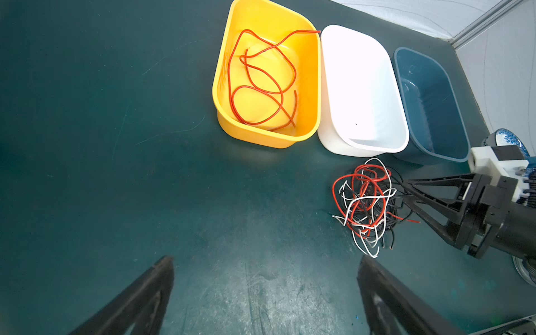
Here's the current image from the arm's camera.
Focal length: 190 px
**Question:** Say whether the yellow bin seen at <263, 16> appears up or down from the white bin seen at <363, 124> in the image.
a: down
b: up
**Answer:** b

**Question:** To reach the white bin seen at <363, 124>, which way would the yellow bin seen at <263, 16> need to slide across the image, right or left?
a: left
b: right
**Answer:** b

